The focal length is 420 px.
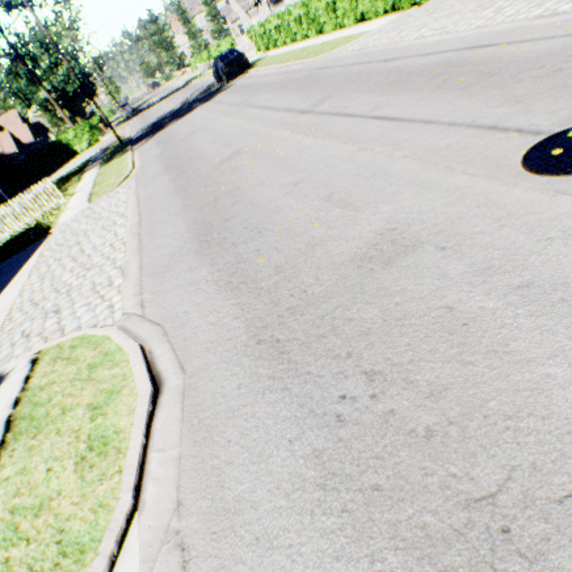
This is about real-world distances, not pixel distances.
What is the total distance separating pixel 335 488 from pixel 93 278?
7.41m

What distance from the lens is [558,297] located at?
3.11 meters

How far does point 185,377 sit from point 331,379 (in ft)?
5.91

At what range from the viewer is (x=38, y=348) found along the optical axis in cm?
678

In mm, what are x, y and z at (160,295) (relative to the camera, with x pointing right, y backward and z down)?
(-1923, -6412, 166)

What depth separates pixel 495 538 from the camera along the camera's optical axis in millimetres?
2081

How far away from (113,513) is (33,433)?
2.18m

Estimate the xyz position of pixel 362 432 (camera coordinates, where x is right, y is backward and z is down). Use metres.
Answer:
(0.54, -2.92, 1.04)

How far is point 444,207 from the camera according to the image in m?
4.80

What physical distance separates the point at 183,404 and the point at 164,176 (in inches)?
436

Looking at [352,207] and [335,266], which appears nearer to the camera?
[335,266]

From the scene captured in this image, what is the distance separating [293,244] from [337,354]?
8.00 ft

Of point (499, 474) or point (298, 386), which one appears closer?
point (499, 474)

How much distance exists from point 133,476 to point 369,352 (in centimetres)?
227

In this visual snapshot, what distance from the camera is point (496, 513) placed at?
7.12 ft

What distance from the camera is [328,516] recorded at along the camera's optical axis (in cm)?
255

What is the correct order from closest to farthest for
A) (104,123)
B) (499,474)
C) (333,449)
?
(499,474) → (333,449) → (104,123)

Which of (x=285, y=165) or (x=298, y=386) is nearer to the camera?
(x=298, y=386)

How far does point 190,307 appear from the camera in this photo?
565 cm

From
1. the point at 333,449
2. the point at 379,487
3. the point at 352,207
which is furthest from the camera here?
the point at 352,207

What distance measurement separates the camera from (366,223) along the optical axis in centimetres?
530

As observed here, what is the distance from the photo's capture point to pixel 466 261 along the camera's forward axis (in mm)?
3897

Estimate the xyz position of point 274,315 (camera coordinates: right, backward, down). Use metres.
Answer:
(-0.13, -4.64, 0.34)
